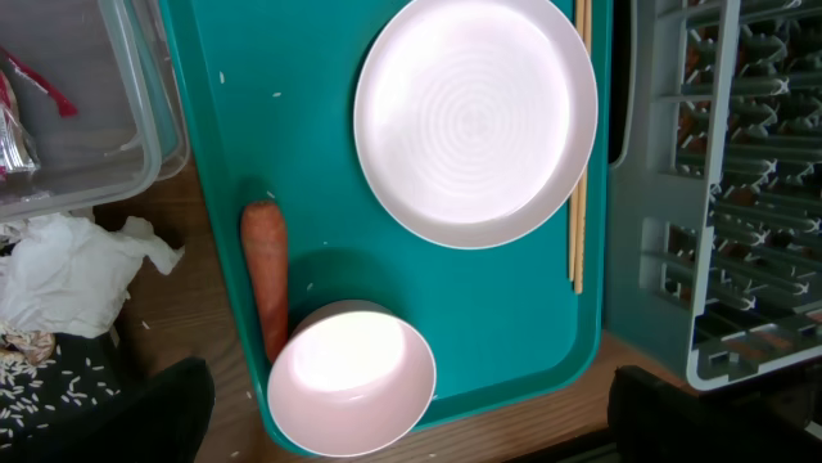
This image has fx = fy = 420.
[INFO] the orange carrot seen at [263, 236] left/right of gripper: left
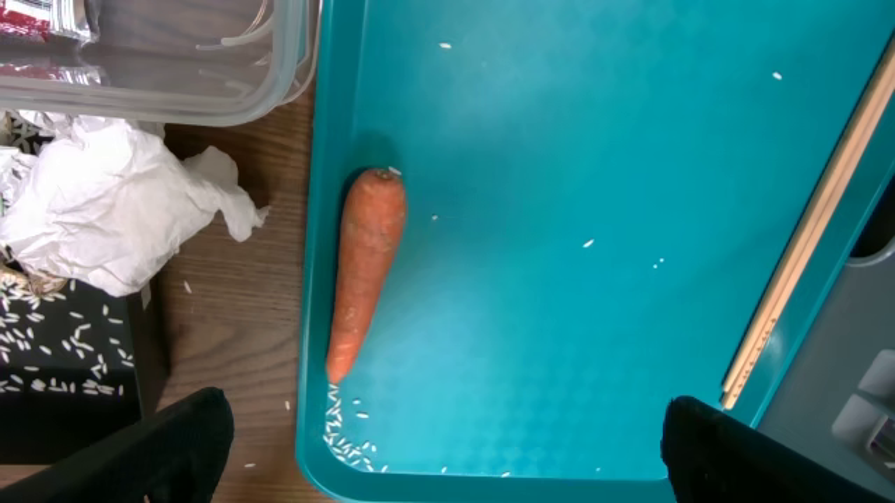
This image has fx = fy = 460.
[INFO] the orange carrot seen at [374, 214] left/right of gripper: left
